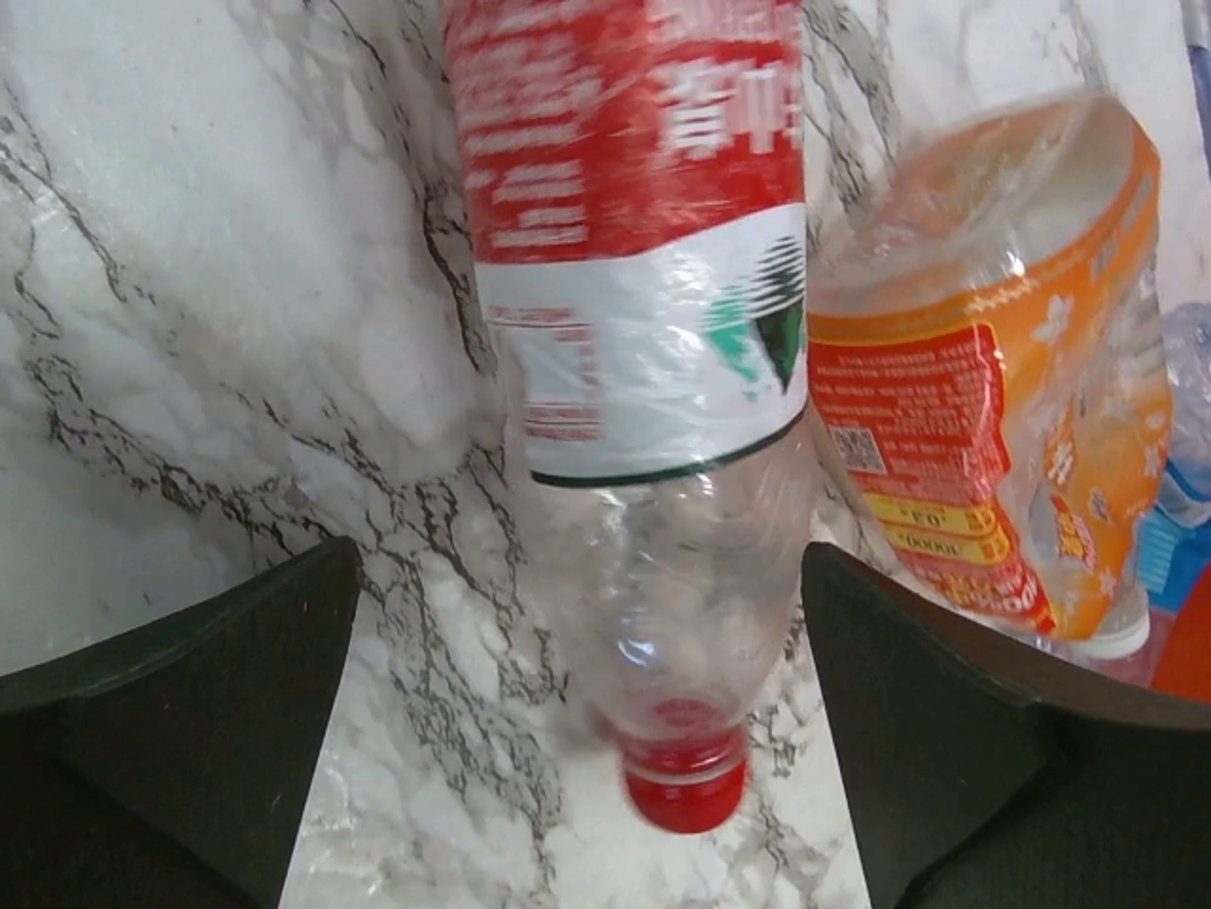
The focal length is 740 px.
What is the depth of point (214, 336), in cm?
13.5
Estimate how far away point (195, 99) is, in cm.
12.8
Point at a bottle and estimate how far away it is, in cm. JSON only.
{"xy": [632, 142], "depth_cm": 11.1}
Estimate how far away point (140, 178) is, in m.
0.12
